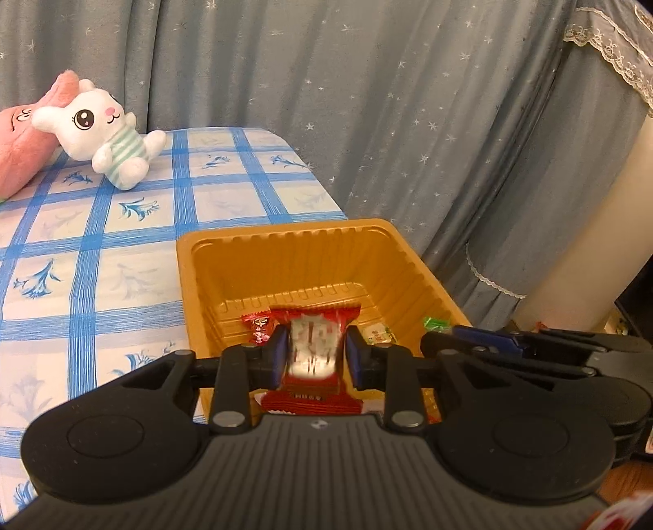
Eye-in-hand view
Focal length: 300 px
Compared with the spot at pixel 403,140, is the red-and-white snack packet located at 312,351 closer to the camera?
Yes.

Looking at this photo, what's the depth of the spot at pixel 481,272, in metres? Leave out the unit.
1.086

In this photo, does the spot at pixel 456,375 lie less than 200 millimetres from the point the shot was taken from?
Yes.

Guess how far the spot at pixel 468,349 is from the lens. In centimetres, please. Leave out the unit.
16.6

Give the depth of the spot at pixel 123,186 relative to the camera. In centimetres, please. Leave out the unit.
33.4

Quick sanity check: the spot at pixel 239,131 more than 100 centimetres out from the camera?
No.

